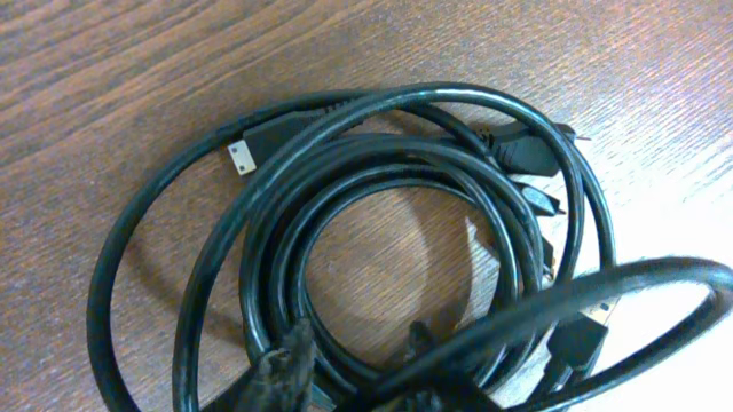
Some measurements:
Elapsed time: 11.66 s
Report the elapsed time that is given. The elapsed time is 11.66 s.
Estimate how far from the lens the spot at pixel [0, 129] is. approx. 11.2 centimetres
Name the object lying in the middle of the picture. a coiled black cable
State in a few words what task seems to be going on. handling or picking up coiled cables
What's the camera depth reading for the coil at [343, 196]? approx. 12.8 centimetres
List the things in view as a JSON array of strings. ["black cables", "cable connectors", "wooden surface", "dark gripper tips"]
